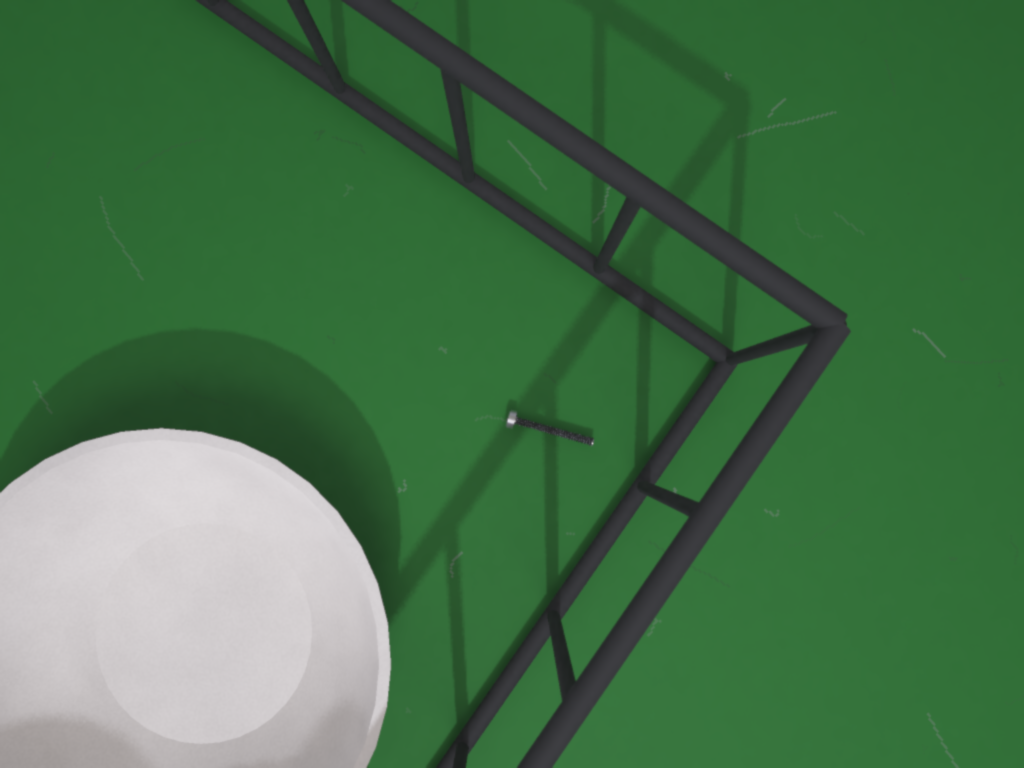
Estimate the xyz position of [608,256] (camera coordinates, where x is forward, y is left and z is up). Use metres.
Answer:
(0.218, -0.027, 0.035)

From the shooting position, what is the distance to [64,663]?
0.233 metres

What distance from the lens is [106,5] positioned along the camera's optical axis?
0.254 metres

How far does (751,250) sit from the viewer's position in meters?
0.160

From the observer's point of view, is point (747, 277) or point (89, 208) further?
point (89, 208)

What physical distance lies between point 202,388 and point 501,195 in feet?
0.362

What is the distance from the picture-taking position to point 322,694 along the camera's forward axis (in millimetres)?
231

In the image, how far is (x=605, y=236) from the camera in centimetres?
24.9

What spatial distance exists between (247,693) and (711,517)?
0.158 meters

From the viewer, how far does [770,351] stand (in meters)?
0.200

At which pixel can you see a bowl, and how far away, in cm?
[184,613], 23.9 cm

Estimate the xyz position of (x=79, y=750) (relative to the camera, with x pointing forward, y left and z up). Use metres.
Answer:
(0.227, 0.124, -0.105)

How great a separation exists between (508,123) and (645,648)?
6.64 inches

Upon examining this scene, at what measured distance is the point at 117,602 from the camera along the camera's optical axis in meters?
0.239

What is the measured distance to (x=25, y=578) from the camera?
0.736ft

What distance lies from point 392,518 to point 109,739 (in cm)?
10.3

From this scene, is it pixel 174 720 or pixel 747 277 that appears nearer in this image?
pixel 747 277
